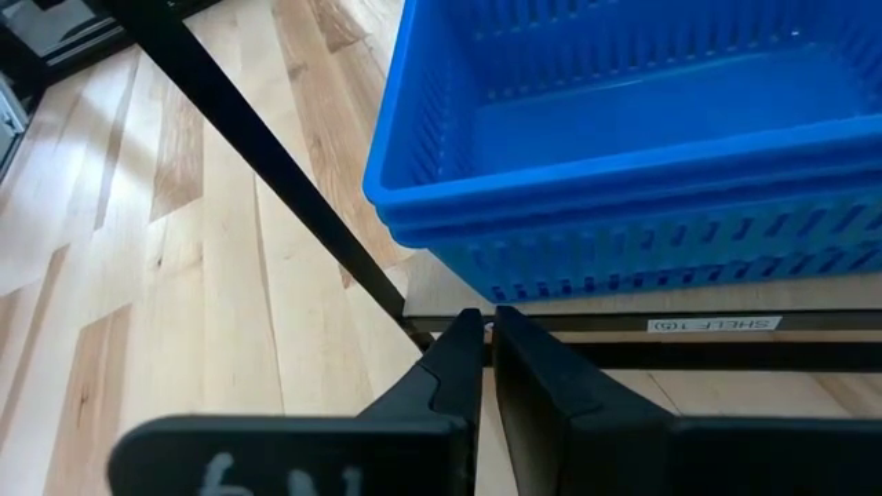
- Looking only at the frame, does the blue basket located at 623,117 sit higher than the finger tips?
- yes
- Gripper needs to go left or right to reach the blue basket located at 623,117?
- right
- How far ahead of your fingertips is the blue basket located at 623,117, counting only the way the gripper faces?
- roughly 0.106 meters
